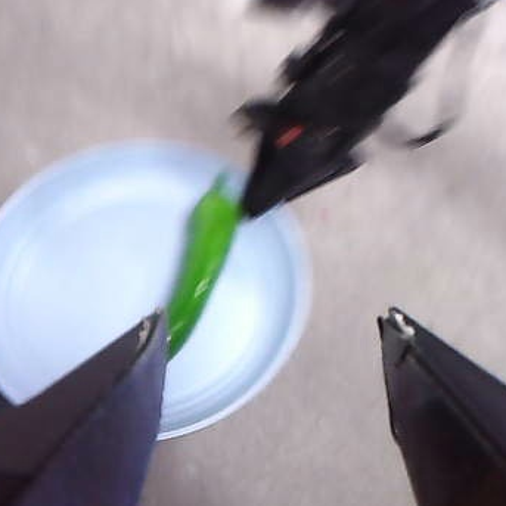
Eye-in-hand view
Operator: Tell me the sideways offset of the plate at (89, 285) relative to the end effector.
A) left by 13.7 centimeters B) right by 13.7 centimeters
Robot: A
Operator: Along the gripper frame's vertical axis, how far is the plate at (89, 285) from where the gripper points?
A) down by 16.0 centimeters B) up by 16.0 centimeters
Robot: A
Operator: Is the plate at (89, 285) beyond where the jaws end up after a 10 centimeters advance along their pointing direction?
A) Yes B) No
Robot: A
